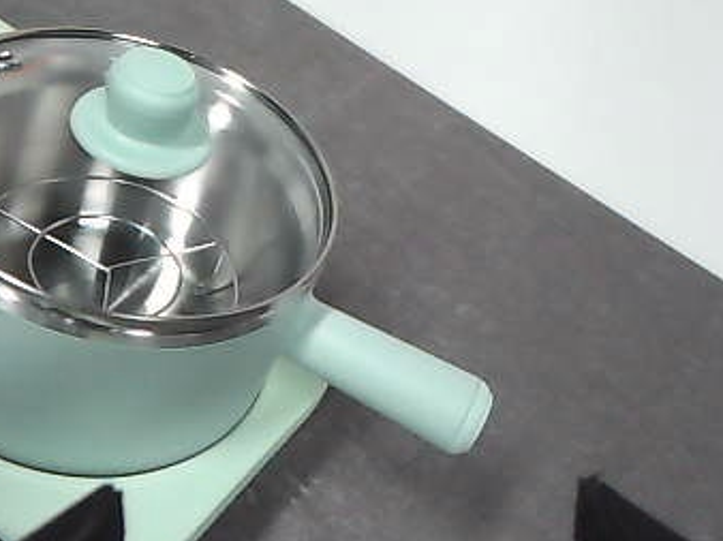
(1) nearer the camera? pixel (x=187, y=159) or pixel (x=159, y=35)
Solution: pixel (x=187, y=159)
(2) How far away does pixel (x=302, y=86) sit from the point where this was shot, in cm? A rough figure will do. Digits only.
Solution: 69
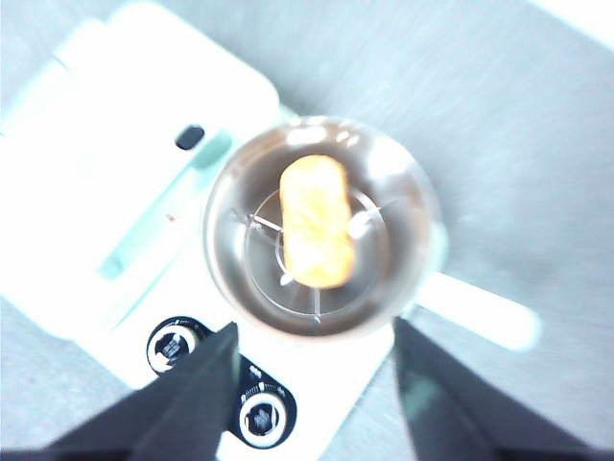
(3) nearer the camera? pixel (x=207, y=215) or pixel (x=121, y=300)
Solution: pixel (x=207, y=215)
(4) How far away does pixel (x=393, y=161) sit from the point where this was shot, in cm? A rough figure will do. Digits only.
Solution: 29
